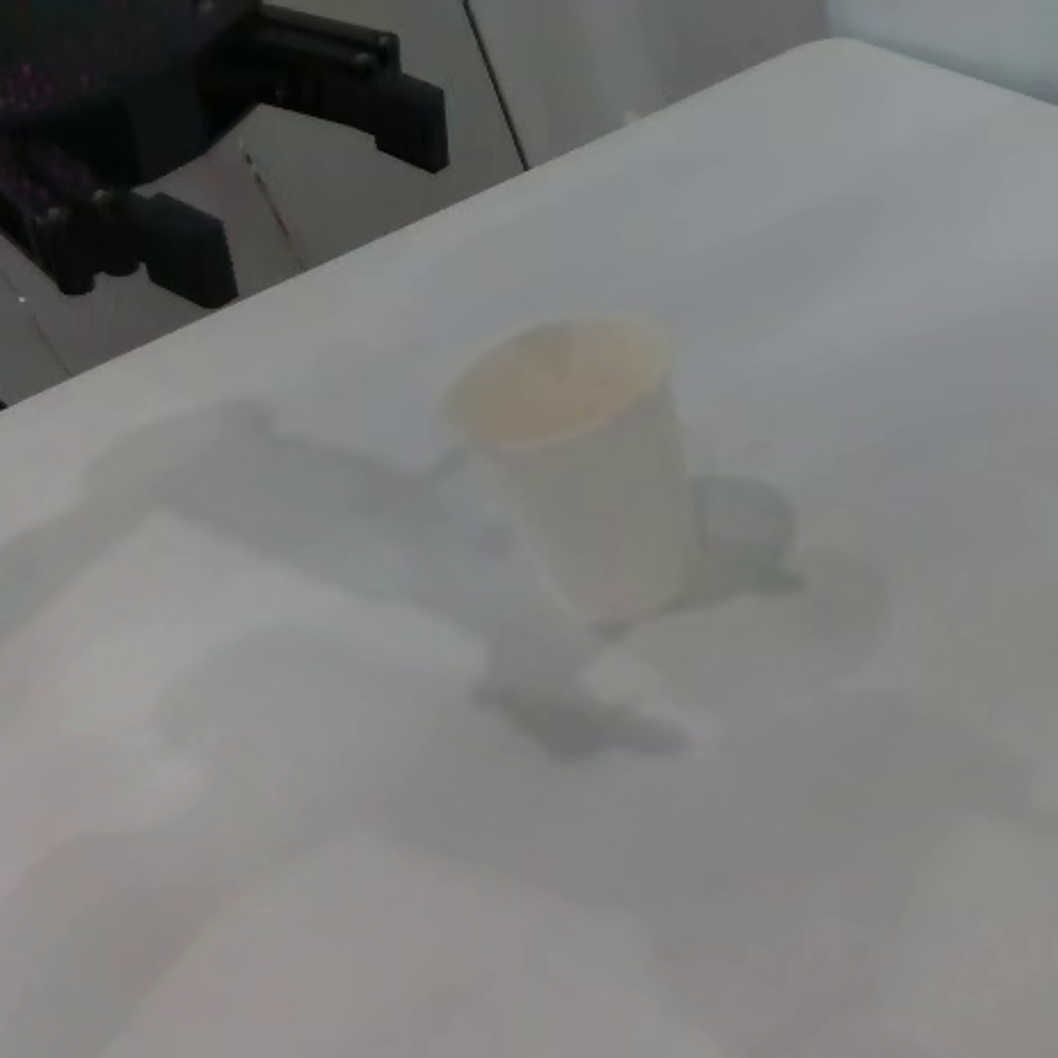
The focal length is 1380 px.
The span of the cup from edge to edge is 6.1 cm.
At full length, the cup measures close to 9.8 cm.
